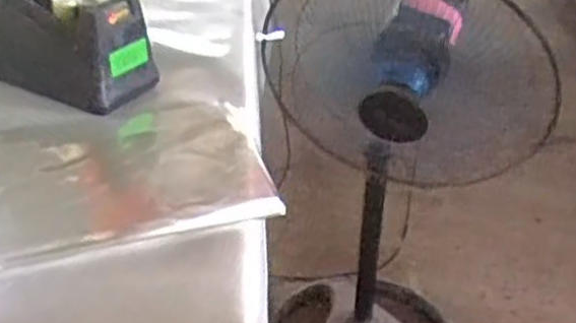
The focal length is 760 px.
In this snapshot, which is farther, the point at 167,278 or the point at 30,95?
the point at 30,95

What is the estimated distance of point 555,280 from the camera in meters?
1.585

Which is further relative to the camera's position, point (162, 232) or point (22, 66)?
point (22, 66)

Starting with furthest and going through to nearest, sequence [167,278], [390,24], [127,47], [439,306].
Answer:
[439,306] → [390,24] → [127,47] → [167,278]

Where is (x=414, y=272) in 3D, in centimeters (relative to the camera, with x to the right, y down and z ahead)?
(26.5, 23.2, 157.5)

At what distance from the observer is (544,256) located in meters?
1.659

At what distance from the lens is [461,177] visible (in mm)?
1101

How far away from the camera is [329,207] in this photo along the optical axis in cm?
166.1

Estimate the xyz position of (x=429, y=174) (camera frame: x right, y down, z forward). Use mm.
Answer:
(209, 19, 1108)

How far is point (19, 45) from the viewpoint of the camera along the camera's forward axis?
0.659 meters

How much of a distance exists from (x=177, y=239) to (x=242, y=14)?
1.208 feet

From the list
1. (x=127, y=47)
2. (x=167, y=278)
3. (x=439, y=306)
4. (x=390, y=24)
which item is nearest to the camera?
(x=167, y=278)

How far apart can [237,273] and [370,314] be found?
970 millimetres

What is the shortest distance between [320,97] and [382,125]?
0.441ft

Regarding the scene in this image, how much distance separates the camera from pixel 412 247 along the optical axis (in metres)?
1.634

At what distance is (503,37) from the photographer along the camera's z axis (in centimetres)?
90.7

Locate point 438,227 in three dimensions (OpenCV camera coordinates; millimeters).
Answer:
(332, 145, 1658)

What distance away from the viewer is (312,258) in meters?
1.627

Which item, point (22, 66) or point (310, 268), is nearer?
point (22, 66)

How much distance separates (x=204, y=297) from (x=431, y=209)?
1.233 m

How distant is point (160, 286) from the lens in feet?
1.583

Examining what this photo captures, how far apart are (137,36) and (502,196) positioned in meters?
1.234

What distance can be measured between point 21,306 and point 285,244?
3.887 ft
